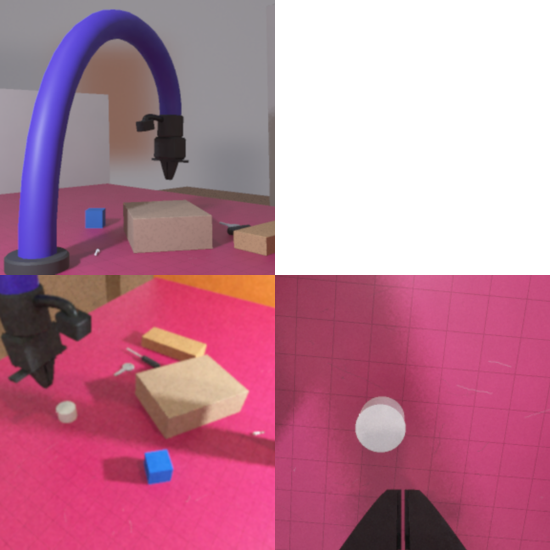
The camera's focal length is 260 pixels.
Could you estimate how far the cylinder seen at (381, 424) is from the camera? Answer in cm. Number only.
17.9
At what distance from the camera does pixel (422, 437) appear? Answer in cm. Number only.
20.7
Estimate depth: pixel (483, 549). Answer in cm. Number only.
23.9
What is the depth value of pixel (419, 432)? Answer in cm. Number only.
20.6
What is the distance between the camera and pixel (352, 432)? Answer in cm. Number only.
20.3
Please tell me the depth of pixel (337, 384) as seen from the camera. Answer in cm. Number only.
19.1
In this picture, how far from the camera is pixel (548, 456)? Answer in cm. Number only.
21.8
